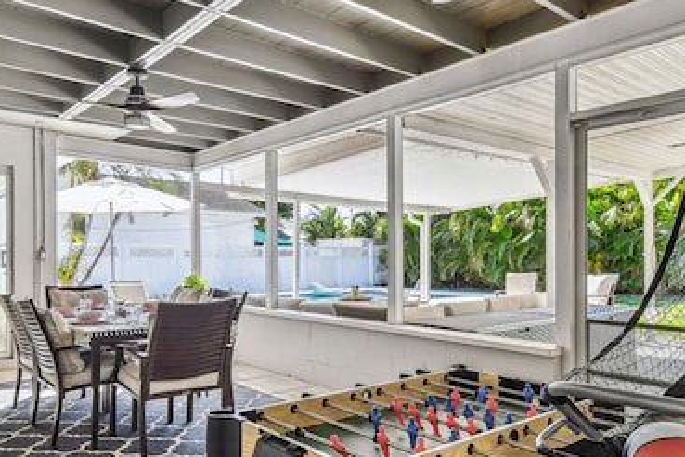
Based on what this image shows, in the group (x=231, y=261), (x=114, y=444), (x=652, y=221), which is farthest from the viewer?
(x=231, y=261)

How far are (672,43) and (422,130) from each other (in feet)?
7.30

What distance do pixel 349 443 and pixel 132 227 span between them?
6.39 m

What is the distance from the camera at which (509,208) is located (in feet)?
30.6

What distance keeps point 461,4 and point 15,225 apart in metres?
5.00

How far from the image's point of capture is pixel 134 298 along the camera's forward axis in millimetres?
6337

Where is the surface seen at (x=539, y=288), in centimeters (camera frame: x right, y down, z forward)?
(281, 89, 839)

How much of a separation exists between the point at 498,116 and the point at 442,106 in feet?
3.12

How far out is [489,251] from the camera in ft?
30.8

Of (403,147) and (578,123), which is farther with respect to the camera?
(403,147)

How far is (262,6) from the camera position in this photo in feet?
11.9

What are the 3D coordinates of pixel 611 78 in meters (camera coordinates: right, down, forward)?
(1.65, -0.91, 3.73)

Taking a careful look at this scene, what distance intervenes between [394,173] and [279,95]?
1.27 meters

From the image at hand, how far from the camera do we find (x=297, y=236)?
7376 mm

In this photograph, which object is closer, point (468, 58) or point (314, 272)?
point (468, 58)

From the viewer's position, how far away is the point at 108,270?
726 centimetres

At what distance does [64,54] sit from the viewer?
4562 millimetres

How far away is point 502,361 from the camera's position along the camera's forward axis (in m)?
3.84

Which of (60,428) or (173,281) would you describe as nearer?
(60,428)

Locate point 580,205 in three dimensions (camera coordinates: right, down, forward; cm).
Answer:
(143, -13, 359)

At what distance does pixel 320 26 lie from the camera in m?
3.93

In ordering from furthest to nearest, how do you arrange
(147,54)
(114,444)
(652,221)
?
(652,221)
(147,54)
(114,444)

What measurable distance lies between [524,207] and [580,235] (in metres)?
5.62
